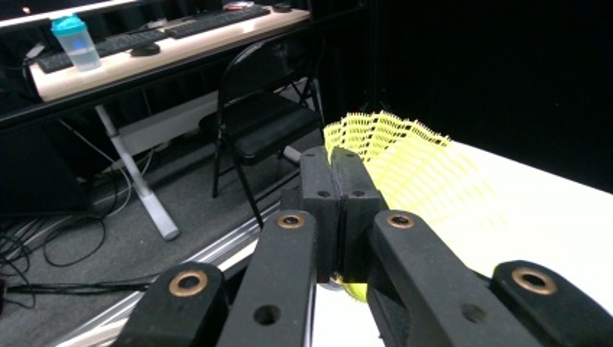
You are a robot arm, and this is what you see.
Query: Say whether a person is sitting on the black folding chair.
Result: No, it's empty.
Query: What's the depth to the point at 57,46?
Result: 1.22 meters
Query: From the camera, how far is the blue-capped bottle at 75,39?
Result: 0.95 meters
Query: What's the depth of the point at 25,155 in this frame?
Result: 1.23 meters
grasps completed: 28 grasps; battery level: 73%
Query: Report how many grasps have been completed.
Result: 28 grasps
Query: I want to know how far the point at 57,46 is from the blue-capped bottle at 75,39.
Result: 0.40 meters
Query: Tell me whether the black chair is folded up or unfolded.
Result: The black chair is unfolded.
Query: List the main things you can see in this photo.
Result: There is a black gripper, a yellow mesh object on a white surface, a black folding chair, a desk with keyboards and a mouse, a bottle with a blue lid, and some cables on the floor.
